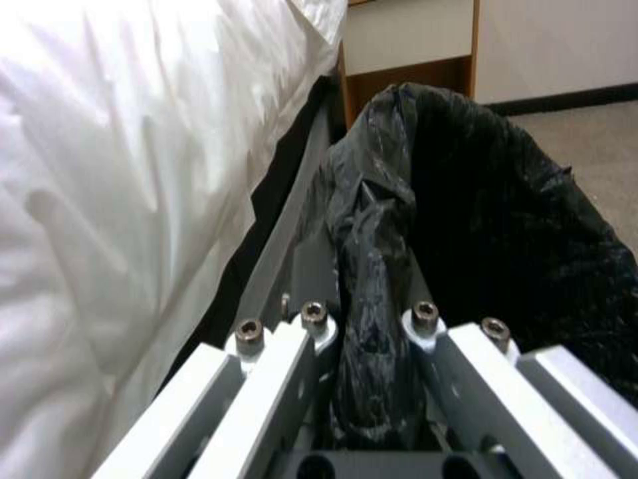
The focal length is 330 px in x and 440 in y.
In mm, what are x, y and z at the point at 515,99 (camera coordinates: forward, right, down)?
(1239, 759, -401)

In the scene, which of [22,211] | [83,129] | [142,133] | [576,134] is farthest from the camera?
[576,134]

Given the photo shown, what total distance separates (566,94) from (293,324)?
59.16 inches

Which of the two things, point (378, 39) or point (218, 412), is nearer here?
point (218, 412)

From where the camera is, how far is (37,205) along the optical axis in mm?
191

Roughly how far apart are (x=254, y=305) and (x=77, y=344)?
0.34m

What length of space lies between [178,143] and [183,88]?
0.157 ft

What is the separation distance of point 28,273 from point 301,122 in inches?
29.50

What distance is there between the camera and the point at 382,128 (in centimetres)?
13.1

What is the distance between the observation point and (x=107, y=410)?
0.23 meters

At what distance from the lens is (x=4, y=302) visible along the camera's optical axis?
167mm

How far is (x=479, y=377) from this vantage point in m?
0.07

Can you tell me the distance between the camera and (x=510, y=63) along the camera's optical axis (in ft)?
3.89

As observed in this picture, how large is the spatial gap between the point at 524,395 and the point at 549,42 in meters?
1.43

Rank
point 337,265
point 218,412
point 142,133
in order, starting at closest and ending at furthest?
1. point 218,412
2. point 337,265
3. point 142,133

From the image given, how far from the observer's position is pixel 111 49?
0.840 feet

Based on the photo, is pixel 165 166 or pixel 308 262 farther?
pixel 165 166

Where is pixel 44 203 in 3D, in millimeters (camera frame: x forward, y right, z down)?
(195, -167, -16)

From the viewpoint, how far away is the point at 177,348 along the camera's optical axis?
0.32m

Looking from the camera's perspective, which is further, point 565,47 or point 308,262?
point 565,47

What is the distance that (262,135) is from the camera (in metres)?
0.46

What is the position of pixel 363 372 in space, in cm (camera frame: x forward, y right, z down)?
(8.4, 1.2, 2.6)

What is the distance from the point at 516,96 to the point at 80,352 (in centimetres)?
145.1
